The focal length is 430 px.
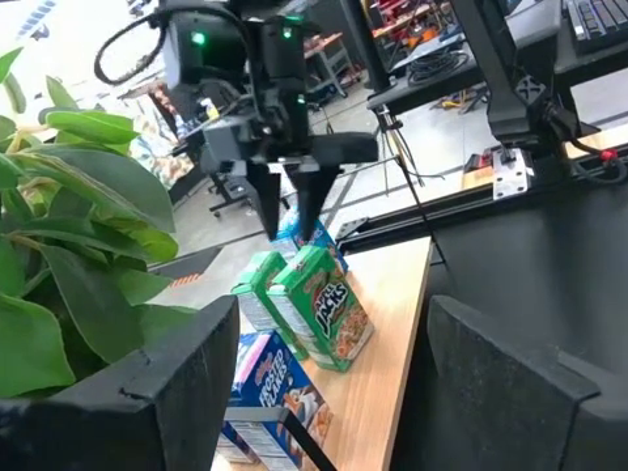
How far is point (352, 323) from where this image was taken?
0.483 meters

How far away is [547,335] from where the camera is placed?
0.440 meters

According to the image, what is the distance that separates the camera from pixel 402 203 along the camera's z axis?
0.846 m

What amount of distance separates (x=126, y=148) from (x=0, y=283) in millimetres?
66

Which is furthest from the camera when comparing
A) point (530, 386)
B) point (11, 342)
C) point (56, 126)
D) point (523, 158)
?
point (523, 158)

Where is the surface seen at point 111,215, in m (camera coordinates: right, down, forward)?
(-0.074, -0.007, 0.151)

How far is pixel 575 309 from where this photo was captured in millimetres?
451

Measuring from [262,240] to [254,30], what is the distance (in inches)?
130.28

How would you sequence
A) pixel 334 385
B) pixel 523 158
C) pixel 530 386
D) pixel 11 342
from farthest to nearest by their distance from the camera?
pixel 523 158 > pixel 334 385 > pixel 11 342 > pixel 530 386

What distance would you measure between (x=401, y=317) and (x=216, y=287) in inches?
114.91

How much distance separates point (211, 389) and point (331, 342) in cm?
40.0

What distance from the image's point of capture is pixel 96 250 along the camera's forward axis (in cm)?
13.0

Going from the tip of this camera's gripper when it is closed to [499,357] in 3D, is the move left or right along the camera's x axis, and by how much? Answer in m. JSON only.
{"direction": "right", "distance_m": 0.027}

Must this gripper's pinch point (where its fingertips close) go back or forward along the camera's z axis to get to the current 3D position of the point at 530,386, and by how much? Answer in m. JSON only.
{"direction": "back", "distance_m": 0.042}

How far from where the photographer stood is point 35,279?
0.375ft

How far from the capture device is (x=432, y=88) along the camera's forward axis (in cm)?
110.6

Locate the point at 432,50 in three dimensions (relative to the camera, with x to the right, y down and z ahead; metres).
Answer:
(0.323, -0.507, 1.174)

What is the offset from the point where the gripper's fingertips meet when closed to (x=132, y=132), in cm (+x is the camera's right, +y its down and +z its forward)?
(-6.8, -5.5, 3.3)

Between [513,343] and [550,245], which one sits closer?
[513,343]

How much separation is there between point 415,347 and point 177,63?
401 millimetres

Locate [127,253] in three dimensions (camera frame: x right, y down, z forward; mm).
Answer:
(-65, 6, 145)

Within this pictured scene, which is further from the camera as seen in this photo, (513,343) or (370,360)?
(370,360)

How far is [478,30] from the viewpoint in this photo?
0.545 meters

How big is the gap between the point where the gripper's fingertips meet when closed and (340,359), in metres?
0.382

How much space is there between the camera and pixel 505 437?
0.245 ft

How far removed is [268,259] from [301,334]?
0.099 meters

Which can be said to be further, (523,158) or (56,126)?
(523,158)
